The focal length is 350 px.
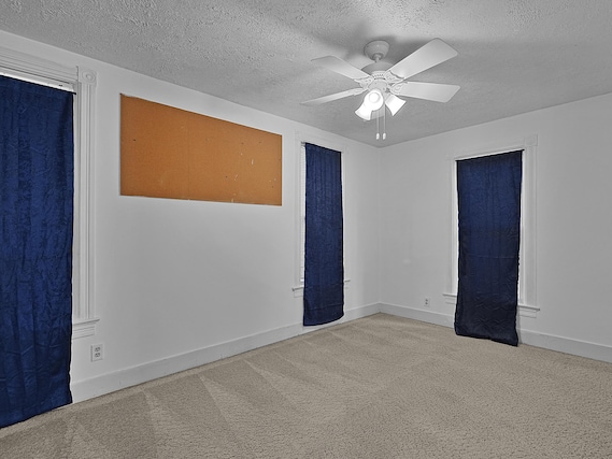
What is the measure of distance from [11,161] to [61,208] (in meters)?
0.41

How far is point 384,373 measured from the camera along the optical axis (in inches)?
124

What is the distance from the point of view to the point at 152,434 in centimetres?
222

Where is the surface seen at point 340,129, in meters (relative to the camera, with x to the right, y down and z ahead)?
(0.44, -1.28, 4.52)

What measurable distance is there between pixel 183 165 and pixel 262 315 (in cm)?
178

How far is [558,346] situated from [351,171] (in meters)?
3.15

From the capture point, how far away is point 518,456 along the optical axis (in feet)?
6.59

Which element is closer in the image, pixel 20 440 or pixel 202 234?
pixel 20 440

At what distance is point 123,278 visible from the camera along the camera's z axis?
2.86 metres

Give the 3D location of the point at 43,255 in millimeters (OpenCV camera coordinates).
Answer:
(-1840, 181, 2481)

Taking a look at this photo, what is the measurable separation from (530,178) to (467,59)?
188cm

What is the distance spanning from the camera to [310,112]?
12.8 feet

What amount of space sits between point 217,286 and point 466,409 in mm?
2331

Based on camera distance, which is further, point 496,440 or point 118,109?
point 118,109

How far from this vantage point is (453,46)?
8.28 ft

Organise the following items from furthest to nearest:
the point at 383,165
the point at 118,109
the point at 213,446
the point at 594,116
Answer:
the point at 383,165 → the point at 594,116 → the point at 118,109 → the point at 213,446

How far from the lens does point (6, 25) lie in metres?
2.27

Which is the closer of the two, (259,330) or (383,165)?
(259,330)

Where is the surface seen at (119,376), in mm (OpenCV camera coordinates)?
(-1483, 1174, 2817)

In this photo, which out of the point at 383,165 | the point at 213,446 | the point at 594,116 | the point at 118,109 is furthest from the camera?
the point at 383,165

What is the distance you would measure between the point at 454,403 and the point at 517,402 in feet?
1.56

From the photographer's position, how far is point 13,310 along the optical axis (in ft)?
7.74

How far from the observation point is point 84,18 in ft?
7.23
